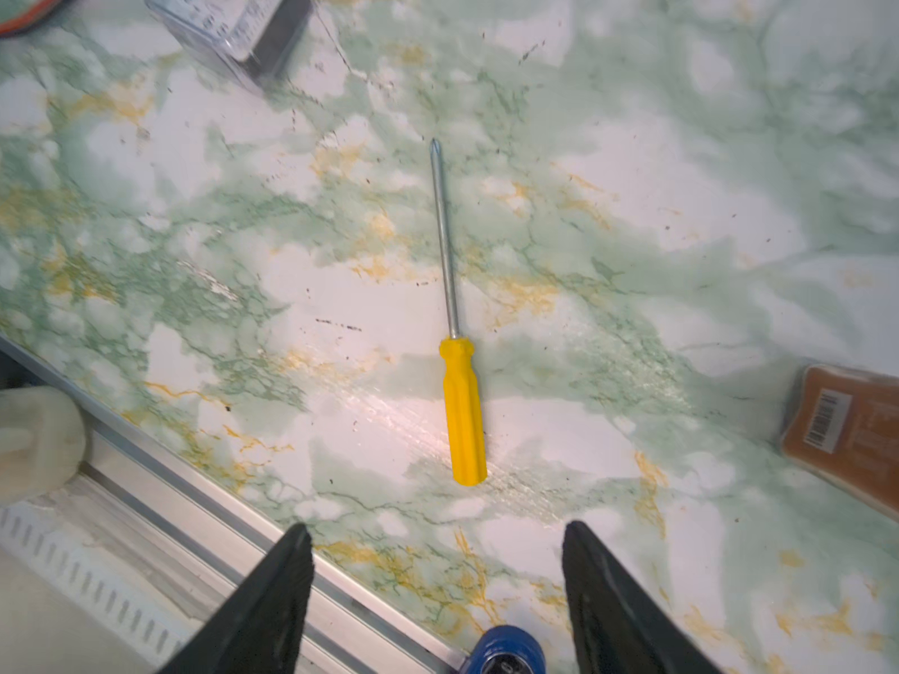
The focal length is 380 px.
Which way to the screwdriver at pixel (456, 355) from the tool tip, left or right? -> Right
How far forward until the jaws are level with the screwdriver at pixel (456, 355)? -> Approximately 10 cm
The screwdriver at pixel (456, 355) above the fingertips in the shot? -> Yes
